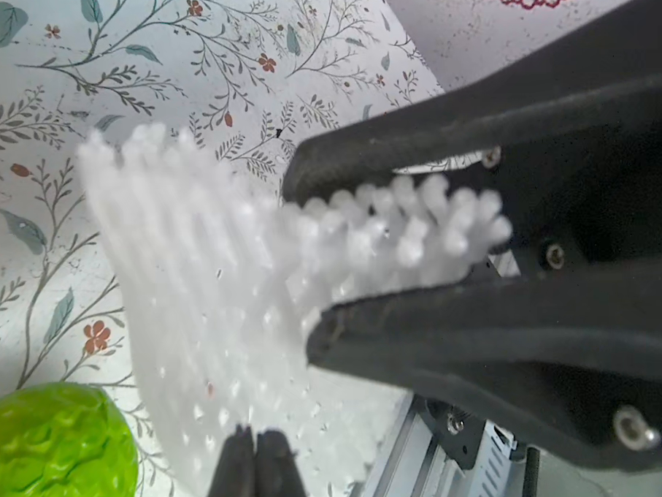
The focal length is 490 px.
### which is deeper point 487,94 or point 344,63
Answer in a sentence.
My answer is point 344,63.

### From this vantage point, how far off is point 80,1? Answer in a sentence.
Point 80,1 sits about 28.4cm away.

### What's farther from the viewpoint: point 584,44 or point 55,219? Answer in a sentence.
The more distant is point 55,219.

